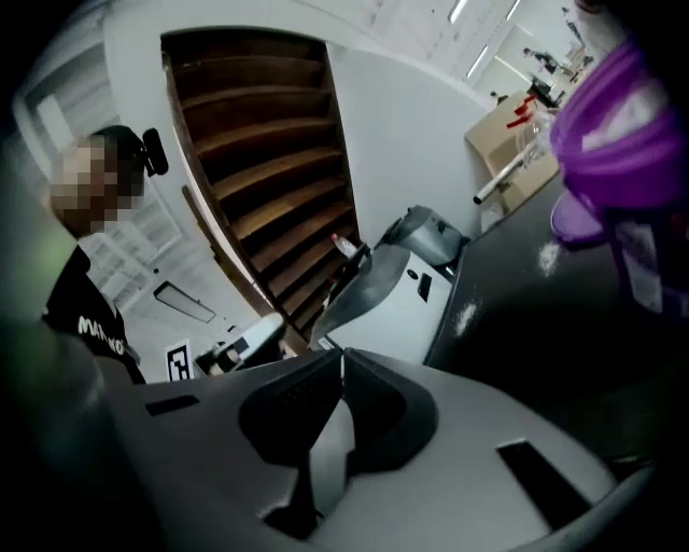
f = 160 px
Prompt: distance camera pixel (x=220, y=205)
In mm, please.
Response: About 772 mm from the camera.

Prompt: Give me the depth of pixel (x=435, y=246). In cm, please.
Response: Roughly 92.6 cm from the viewpoint.

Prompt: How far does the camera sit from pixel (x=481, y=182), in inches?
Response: 35.9 in from the camera.

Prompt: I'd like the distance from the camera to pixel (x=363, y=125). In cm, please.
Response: Somewhere near 110.4 cm.

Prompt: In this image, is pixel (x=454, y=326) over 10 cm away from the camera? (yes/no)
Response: Yes.

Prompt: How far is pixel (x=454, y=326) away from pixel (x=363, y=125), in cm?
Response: That's roughly 157.4 cm.

